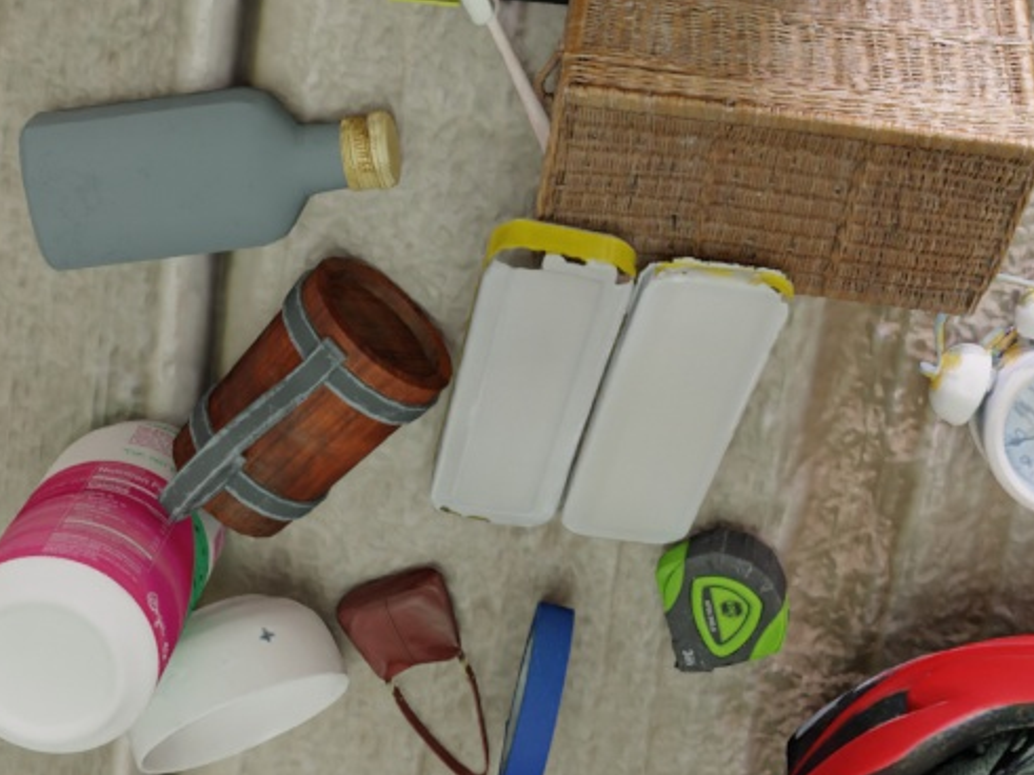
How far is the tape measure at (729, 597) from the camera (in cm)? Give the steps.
Endpoints: (719, 523), (719, 668)
Real size ≈ 6.8 cm
Size in the image = 668 − 523 = 145 px
Focal length ≈ 1930 px
Depth = focal length × real size ÷ size in the image = 1930 × 6.8 ÷ 145 = 90.5 cm
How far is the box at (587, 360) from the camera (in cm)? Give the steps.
Endpoints: (463, 344), (748, 404)
Real size ≈ 12.6 cm
Size in the image = √((748 − 463)² + (404 − 344)²) = 291 px
Depth = focal length × real size ÷ size in the image = 1930 × 12.6 ÷ 291 = 83.6 cm
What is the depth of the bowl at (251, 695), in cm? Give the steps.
Endpoints: (128, 741), (340, 649)
Real size ≈ 10.8 cm
Size in the image = √((340 − 128)² + (741 − 649)²) = 231 px
Depth = focal length × real size ÷ size in the image = 1930 × 10.8 ÷ 231 = 90.2 cm
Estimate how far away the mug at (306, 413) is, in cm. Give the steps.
Endpoints: (375, 267), (174, 517)
Real size ≈ 14.2 cm
Size in the image = √((375 − 174)² + (517 − 267)²) = 321 px
Depth = focal length × real size ÷ size in the image = 1930 × 14.2 ÷ 321 = 85.4 cm
